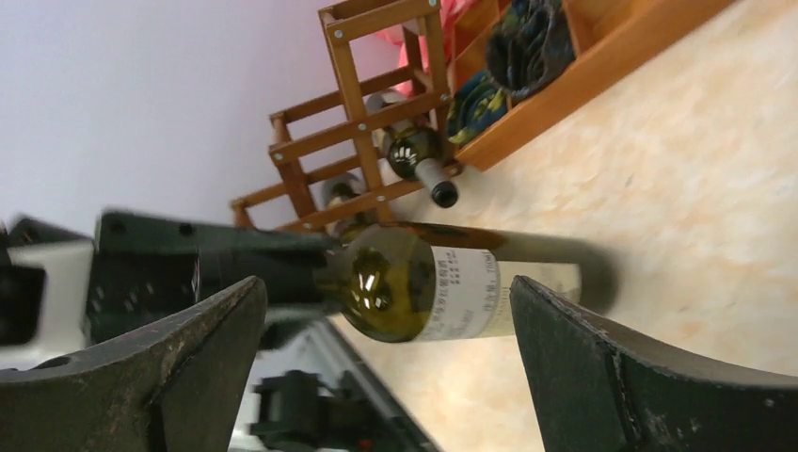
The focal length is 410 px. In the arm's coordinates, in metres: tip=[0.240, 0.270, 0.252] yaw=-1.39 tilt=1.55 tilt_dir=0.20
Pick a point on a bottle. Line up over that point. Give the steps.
Bottle: at (417, 280)
Spot straight below the gripper: (696, 395)
Offset right in the picture ≈ -0.039 m
Offset up in the picture ≈ 0.038 m
Picture right, in the arm's axes = (cos(yaw), sin(yaw)) = (cos(-1.39), sin(-1.39)) = (0.180, -0.984)
Picture up, in the arm's axes = (-sin(yaw), cos(yaw)) = (0.984, 0.180)
Move = offset right × picture right + offset up × picture up = -0.039 × (0.180, -0.984) + 0.038 × (0.984, 0.180) = (0.030, 0.045) m
Target = tip + move = (0.240, 0.270) + (0.030, 0.045) = (0.270, 0.315) m
Distance to move = √(0.030² + 0.045²) = 0.054 m
Lined up to begin with (within 0.02 m)? 0.054 ≥ 0.02, so no
